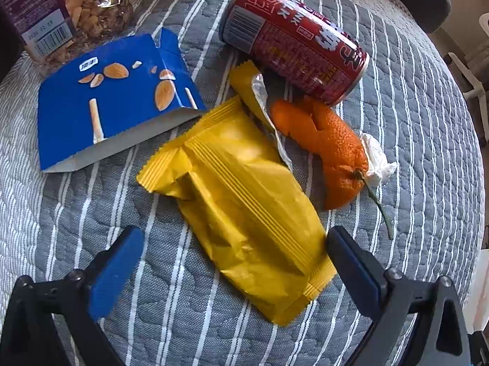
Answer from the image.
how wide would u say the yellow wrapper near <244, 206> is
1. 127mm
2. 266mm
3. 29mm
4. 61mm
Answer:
4
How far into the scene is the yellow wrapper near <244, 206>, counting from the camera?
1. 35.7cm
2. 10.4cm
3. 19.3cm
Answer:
2
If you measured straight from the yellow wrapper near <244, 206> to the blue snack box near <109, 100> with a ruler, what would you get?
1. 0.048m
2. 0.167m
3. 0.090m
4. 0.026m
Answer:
3
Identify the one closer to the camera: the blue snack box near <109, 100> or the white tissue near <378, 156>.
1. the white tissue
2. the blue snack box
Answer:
2
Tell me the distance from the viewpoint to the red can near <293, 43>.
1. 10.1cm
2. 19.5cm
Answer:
1
